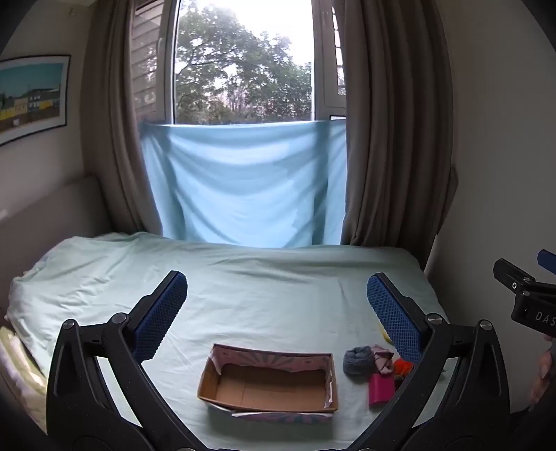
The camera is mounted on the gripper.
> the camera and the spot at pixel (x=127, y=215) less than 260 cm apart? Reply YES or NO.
YES
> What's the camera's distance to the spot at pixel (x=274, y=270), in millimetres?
Roughly 892 mm
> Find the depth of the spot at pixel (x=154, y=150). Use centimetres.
Roughly 114.8 cm
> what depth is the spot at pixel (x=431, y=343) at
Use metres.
Roughly 0.051 m
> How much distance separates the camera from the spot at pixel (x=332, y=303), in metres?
Roughly 0.725 m
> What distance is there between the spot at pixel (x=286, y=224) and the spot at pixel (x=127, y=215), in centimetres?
Roughly 101.1 cm
